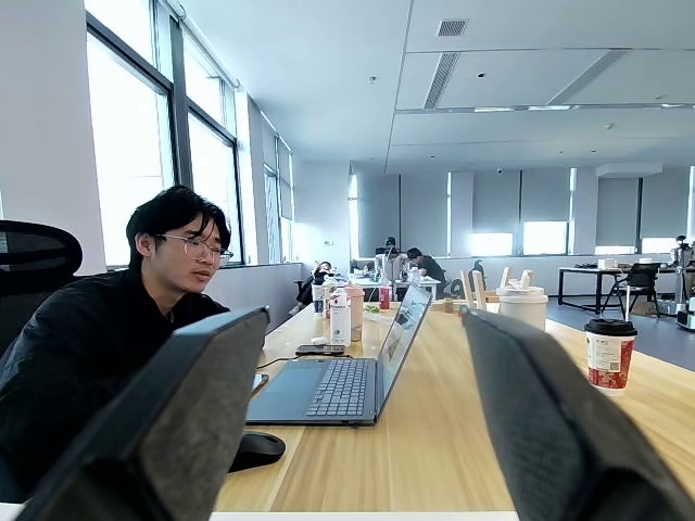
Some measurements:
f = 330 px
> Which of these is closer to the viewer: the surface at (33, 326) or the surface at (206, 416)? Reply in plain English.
Looks like the surface at (206, 416).
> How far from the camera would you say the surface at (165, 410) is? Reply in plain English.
Around 5.6 centimeters.
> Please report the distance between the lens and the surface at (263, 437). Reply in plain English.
Estimated at 44.2 centimeters.
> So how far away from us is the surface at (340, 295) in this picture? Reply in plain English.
It's roughly 86.3 centimeters from the lens.
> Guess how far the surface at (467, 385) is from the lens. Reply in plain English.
I'd estimate 62.2 centimeters.
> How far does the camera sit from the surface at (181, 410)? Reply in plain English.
It's 6.0 centimeters away.
